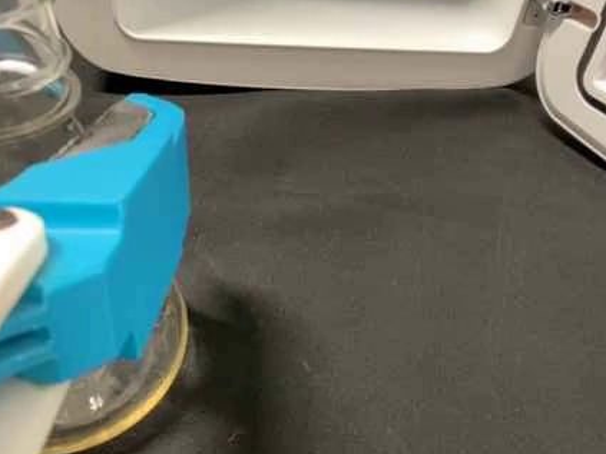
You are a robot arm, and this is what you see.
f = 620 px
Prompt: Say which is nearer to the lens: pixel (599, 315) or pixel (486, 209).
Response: pixel (599, 315)

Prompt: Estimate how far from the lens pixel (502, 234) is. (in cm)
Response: 27.7

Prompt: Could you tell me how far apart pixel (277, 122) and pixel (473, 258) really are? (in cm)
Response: 12.3

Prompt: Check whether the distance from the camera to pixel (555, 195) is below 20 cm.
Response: nope

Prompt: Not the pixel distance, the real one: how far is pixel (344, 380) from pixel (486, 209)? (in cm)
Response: 11.7

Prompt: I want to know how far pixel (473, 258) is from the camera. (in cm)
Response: 26.5

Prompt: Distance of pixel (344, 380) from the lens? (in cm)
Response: 21.7

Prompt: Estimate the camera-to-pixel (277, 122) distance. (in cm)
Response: 32.3

